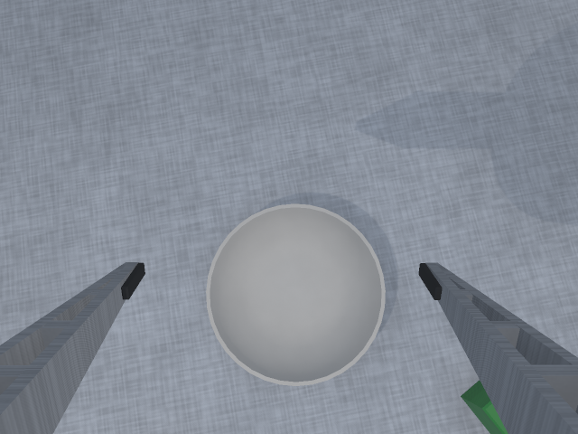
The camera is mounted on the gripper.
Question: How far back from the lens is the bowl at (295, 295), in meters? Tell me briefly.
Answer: The bowl at (295, 295) lies at roughly 0.376m from the camera.

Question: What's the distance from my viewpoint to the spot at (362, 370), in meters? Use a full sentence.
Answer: In camera coordinates, the spot at (362, 370) has a depth of 0.366m.

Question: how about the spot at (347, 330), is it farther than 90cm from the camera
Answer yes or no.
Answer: no

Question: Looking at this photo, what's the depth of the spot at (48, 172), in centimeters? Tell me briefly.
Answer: The depth of the spot at (48, 172) is 40.7cm.

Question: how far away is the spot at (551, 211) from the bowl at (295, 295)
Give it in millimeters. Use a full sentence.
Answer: In the real scene, the bowl at (295, 295) and the spot at (551, 211) are separated by 241mm, point to point.

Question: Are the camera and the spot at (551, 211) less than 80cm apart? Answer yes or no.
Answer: yes

